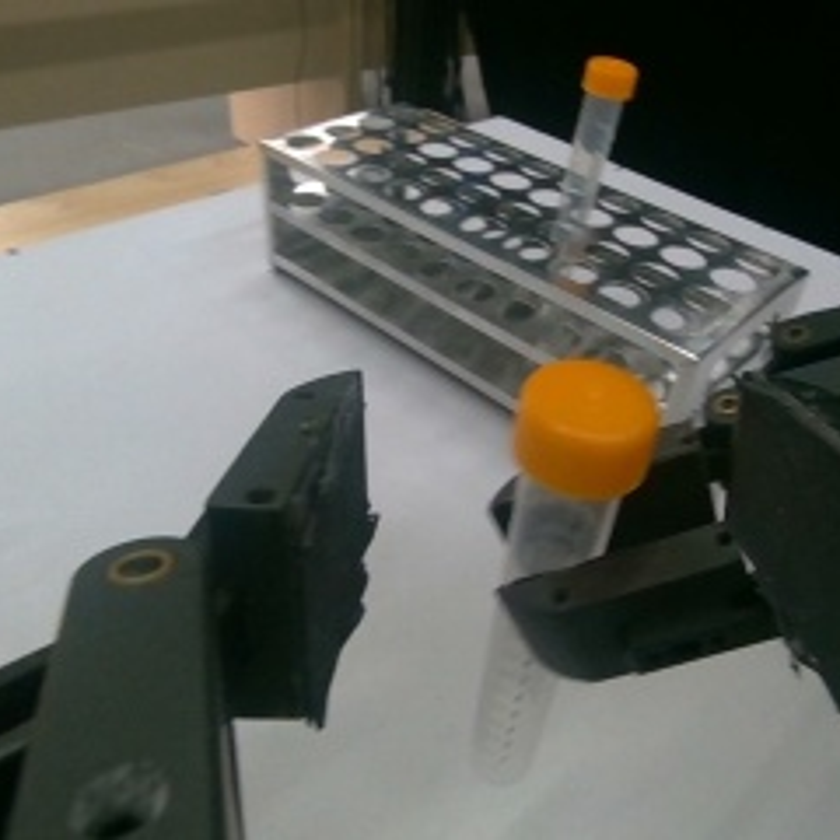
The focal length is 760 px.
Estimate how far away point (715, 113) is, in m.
1.124
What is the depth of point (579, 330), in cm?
30.5
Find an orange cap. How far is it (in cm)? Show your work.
Location: (589, 411)
Edges: (516, 430), (656, 430)
Span in the image = 656 − 516 = 140 px
Actual span ≈ 2.0 cm
Distance from the camera = focal length × actual span / span in the image = 760 × 2.0 / 140 = 10.9 cm
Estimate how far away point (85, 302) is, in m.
0.376
